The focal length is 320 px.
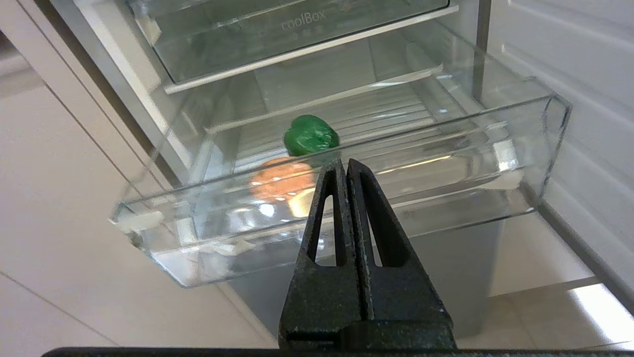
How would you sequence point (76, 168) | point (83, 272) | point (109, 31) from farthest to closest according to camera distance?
point (83, 272) → point (76, 168) → point (109, 31)

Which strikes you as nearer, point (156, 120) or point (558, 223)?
point (558, 223)

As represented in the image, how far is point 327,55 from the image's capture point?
643 millimetres

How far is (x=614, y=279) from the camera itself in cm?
31.1

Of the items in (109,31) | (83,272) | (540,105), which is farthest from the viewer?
(83,272)

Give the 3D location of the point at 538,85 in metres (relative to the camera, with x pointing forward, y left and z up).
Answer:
(0.330, -0.230, 0.096)

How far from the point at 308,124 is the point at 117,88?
0.299 m

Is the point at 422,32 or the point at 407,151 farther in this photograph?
the point at 422,32

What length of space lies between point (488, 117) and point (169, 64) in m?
0.461

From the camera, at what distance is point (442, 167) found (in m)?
0.328

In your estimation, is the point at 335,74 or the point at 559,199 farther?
the point at 335,74

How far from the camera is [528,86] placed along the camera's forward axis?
0.342 m

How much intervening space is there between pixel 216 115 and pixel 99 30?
8.53 inches

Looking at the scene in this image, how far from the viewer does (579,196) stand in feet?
1.067

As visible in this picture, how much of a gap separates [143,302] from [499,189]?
3.114ft

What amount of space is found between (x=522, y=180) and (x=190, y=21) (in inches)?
19.45

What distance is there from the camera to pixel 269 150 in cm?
61.8

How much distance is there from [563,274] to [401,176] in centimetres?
98.1

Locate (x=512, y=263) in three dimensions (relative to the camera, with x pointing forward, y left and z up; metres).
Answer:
(0.921, -0.570, -0.249)

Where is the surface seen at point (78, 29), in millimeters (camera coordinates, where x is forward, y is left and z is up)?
(439, 325, 203)

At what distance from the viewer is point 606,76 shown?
0.255 meters

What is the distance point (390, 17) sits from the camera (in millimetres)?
493

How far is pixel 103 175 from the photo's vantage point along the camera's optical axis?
61.9cm
